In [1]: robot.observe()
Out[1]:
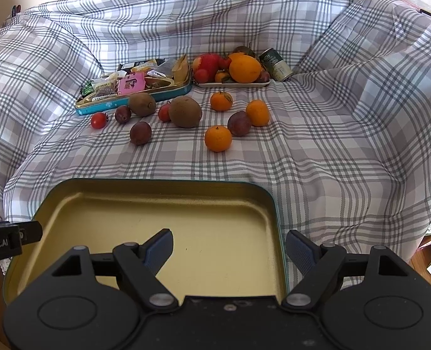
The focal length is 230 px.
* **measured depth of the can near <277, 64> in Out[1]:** 55.9 cm
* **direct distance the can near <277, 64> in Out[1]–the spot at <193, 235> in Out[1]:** 50.5 cm
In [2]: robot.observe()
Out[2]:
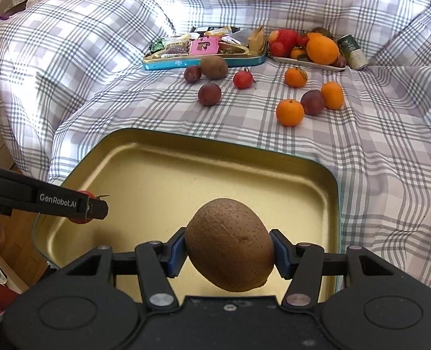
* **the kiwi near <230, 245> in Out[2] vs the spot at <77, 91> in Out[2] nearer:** the kiwi near <230, 245> in Out[2]
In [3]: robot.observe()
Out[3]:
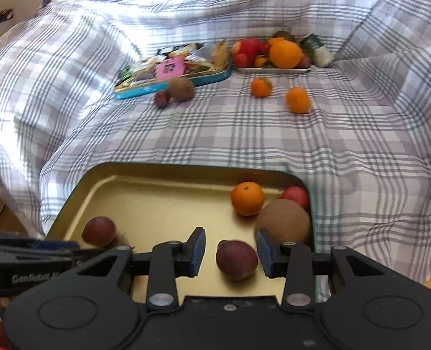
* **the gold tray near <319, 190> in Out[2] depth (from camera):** 25.2 cm
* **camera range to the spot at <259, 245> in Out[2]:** 10.4 cm
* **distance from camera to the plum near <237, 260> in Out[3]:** 20.3 cm
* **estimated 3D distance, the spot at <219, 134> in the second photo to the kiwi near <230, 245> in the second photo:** 21.8 cm
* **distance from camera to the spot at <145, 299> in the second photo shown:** 5.7 cm
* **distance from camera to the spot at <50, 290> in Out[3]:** 5.1 cm
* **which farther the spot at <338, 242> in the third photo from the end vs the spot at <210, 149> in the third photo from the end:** the spot at <210, 149> in the third photo from the end
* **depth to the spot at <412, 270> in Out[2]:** 21.3 cm
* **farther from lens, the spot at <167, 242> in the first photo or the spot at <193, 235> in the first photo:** the spot at <193, 235> in the first photo
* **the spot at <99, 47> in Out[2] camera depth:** 46.2 cm
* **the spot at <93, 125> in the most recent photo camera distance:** 46.9 cm
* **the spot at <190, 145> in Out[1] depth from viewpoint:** 36.1 cm
